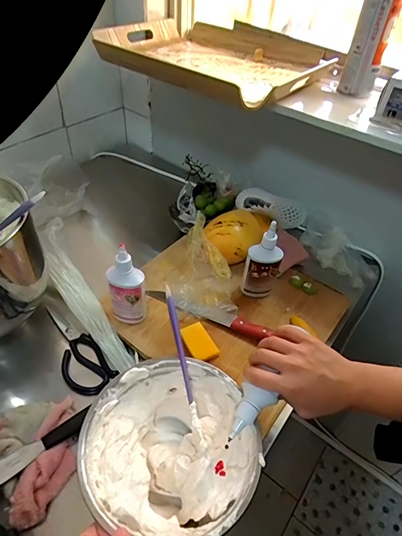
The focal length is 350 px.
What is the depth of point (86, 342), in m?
0.561
